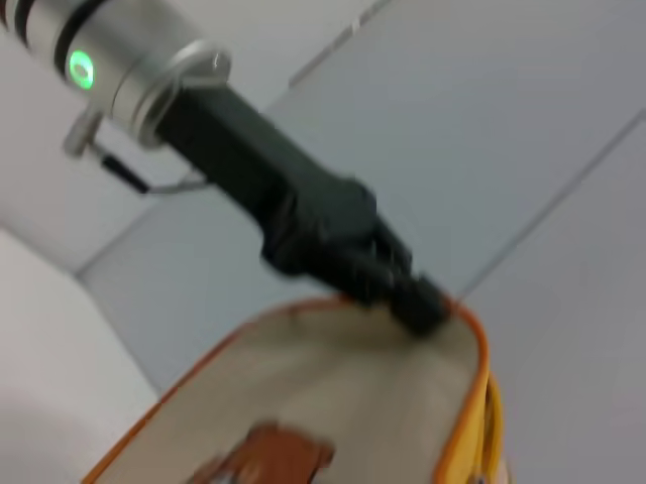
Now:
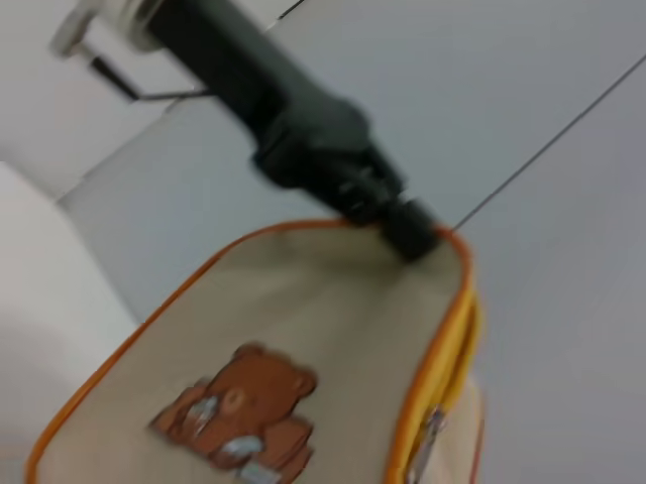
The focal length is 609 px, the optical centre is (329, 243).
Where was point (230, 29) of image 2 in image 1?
[236, 126]
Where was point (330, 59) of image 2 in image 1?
[336, 122]
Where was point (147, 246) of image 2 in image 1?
[164, 316]
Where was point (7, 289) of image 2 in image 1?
[26, 373]
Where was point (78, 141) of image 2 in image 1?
[93, 216]
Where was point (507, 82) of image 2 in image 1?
[511, 134]
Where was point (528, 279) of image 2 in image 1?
[549, 332]
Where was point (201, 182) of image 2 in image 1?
[215, 248]
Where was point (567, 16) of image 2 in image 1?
[566, 67]
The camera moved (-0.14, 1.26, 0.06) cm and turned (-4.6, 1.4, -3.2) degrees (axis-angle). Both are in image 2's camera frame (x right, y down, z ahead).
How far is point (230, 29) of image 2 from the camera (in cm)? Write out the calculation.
Match in image 1: (236, 126)
Lens distortion: small
Corrected for the turn = (236, 126) rotated by (4.6, -1.4, 3.2) degrees = (227, 68)
Shift in y = 68 - 29 = 39 px
Pixels from centre = 68 - 243 = -175 px
Depth = (focal length · move down - pixels from centre · move ahead) / shift = (609 · 1.26 - (-175) · 0.06) / 39 = (767.34 - (-10.5)) / 39 = 777.84 / 39 = 19.9 cm
